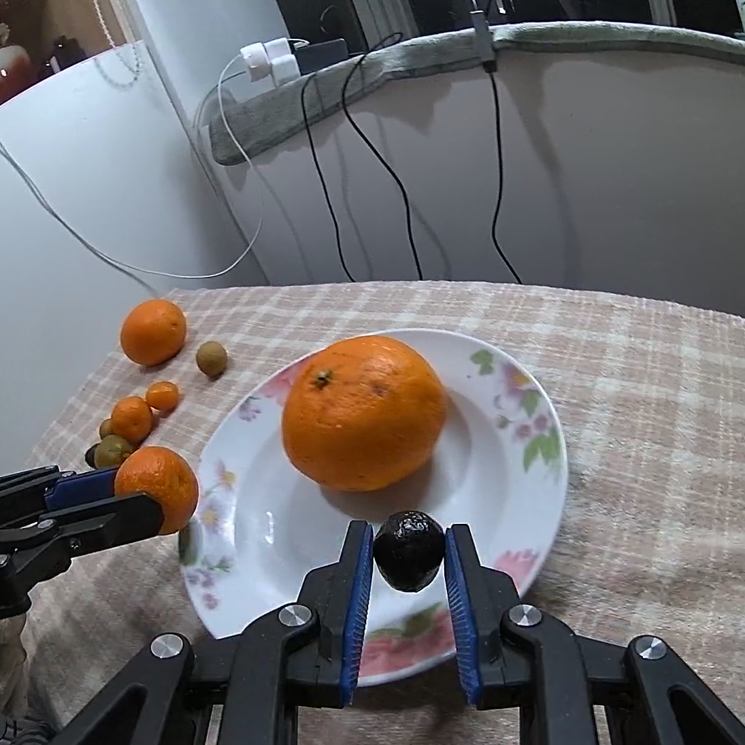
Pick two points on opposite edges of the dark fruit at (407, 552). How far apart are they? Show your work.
Real size ≈ 2.3 cm
Edges: (386, 579), (433, 520)
Apparent size = sqrt((433 - 386)^2 + (579 - 520)^2) = 75 px
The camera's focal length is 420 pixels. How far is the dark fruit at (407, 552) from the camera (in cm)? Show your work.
Distance = focal length * real size / apparent size = 420 * 2.3 / 75 = 12.9 cm
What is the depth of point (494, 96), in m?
0.303
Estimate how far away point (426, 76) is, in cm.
30.8
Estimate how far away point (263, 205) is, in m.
0.535
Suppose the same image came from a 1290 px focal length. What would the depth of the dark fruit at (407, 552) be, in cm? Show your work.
Distance = focal length * real size / apparent size = 1290 * 2.3 / 75 = 39.6 cm
